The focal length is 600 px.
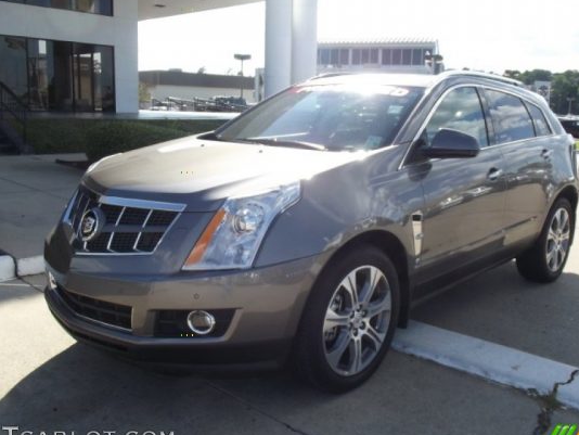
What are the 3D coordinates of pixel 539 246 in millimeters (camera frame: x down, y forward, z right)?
(256, 5203, 2186)

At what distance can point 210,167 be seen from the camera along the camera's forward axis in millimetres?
3345

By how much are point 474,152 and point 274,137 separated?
133cm

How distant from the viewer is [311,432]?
9.78 feet

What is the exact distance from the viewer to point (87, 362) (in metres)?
3.69

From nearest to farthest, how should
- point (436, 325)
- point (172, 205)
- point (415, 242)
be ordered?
1. point (172, 205)
2. point (415, 242)
3. point (436, 325)

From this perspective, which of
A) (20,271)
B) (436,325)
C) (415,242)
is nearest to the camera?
(415,242)

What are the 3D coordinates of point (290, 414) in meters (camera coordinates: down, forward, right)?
(1.02, 3.14, 0.00)

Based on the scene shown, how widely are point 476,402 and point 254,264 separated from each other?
1515 mm

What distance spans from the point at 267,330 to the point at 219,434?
0.58m

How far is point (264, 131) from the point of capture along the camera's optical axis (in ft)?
14.2

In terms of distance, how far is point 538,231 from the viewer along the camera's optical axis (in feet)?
16.8

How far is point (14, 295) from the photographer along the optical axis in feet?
15.9

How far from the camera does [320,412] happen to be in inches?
124

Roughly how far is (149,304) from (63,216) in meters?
1.14

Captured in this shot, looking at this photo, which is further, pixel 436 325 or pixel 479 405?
pixel 436 325

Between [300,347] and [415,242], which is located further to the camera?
[415,242]

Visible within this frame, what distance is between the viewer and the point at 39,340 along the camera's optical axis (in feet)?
13.1

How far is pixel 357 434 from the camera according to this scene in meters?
2.97

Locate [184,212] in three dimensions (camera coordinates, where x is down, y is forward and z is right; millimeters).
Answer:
(-26, 2887, -497)

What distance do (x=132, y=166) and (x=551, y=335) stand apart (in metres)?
3.08

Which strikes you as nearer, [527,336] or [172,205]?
[172,205]

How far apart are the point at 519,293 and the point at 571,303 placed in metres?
0.42
